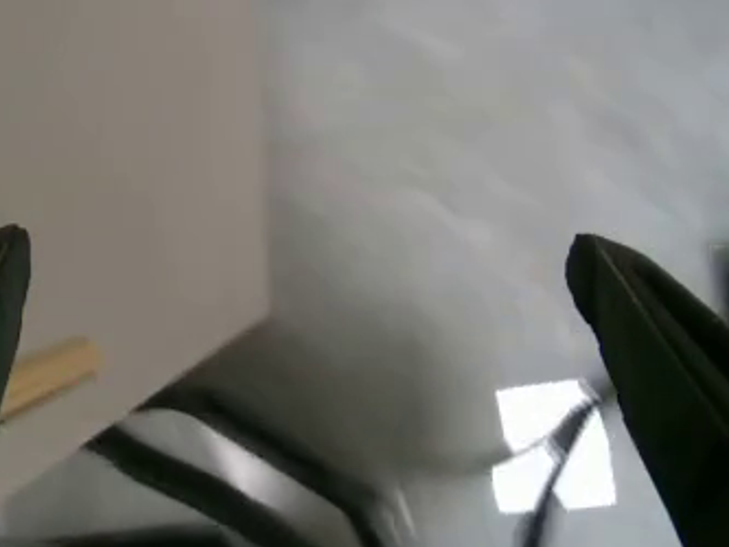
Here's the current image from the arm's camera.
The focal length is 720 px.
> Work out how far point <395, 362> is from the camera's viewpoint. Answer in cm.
74.5 cm
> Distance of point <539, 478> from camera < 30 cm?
nope
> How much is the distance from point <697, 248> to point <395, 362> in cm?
29.9 cm
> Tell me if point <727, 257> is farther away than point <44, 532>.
yep
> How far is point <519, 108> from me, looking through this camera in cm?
72.4 cm
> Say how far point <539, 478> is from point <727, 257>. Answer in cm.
27.2 cm
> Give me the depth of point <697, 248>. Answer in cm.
71.7 cm
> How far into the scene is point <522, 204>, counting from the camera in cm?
72.6 cm
